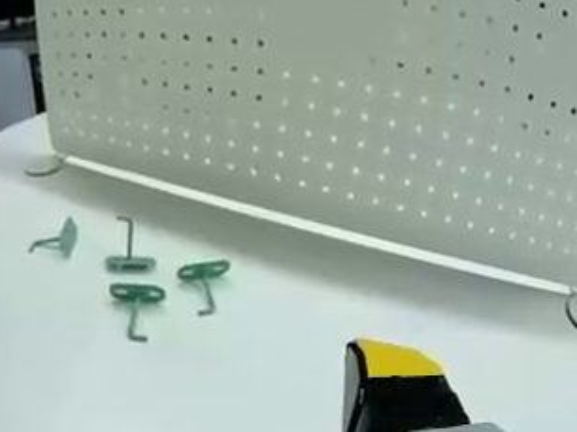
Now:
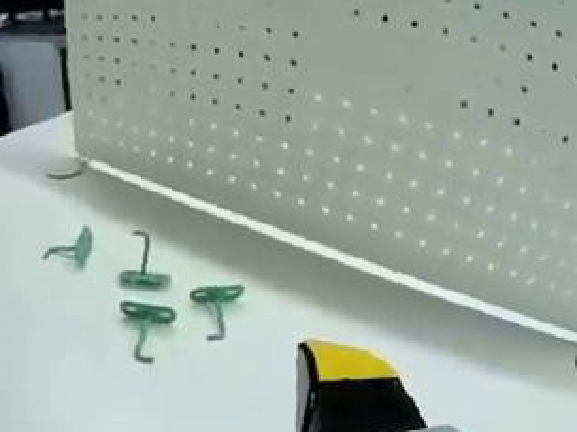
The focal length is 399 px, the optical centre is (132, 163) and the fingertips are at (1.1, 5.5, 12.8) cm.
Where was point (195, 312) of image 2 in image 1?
[183, 289]
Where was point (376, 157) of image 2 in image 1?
[347, 128]
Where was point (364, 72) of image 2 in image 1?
[332, 48]
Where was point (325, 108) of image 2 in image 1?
[294, 85]
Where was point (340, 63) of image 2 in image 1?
[307, 41]
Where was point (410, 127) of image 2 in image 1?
[378, 96]
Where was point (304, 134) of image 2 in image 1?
[275, 112]
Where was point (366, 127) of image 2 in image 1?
[335, 99]
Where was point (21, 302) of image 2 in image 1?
[9, 295]
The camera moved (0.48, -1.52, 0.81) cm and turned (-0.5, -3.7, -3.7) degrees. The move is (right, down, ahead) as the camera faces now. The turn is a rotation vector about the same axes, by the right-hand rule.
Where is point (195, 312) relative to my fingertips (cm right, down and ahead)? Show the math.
In image 1: (183, 289)
Lens distortion: too large to triangulate
Depth by eye ~ 30.3 cm
Right of the camera ~ 5.1 cm
Down from the camera ~ 12.0 cm
From the fingertips = (right, down, depth) - fingertips = (5.1, 12.0, 30.3) - (1.1, 5.5, 12.8) = (4.0, 6.5, 17.5) cm
Would closing now pinch that exact spot? no
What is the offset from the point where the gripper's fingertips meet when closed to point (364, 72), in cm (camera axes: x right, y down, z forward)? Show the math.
In image 1: (332, 48)
Lens distortion: large, but it mostly cancels out here
With the camera's turn undone = (332, 48) rotated by (0.5, 3.7, 3.7) degrees = (373, 54)
Parallax in y = 54 - 72 = -18 px
Pixels from centre = 54 - 163 = -109 px
Depth = (focal length * move down - pixels from centre * move ahead) / parallax = (399 * (-1.52) - (-109) * 0.81) / (-18) = (-606.48 - (-88.29)) / (-18) = -518.19 / (-18) = 28.8 cm
Right of the camera ~ 19.5 cm
Down from the camera ~ -7.6 cm
From the fingertips = (right, down, depth) - fingertips = (19.5, -7.6, 28.8) - (1.1, 5.5, 12.8) = (18.4, -13.1, 16.0) cm
Would closing now pinch that exact spot? no
